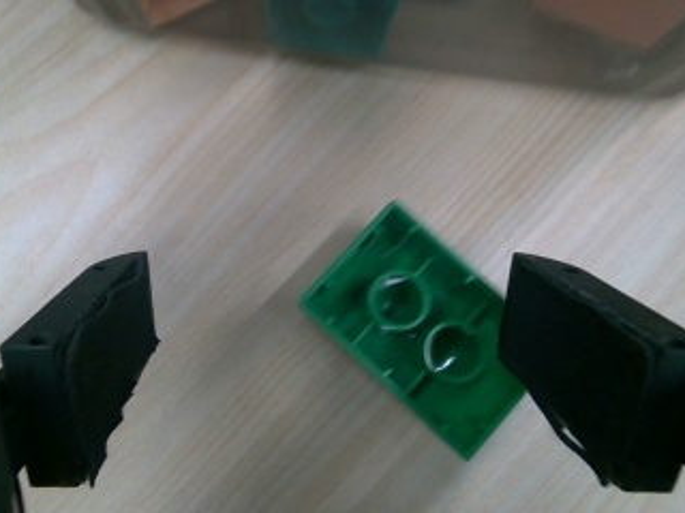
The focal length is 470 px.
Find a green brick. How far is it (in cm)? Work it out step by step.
Position in the image: (407, 308)
Edge pixels: (345, 252), (513, 405)
Apparent size = sqrt((513 - 345)^2 + (405 - 252)^2) = 227 px
Real size: about 4.9 cm
Distance = focal length * real size / apparent size = 470 * 4.9 / 227 = 10.1 cm
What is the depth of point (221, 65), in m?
0.137
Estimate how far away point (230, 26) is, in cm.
13.6
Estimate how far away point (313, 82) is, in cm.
13.6
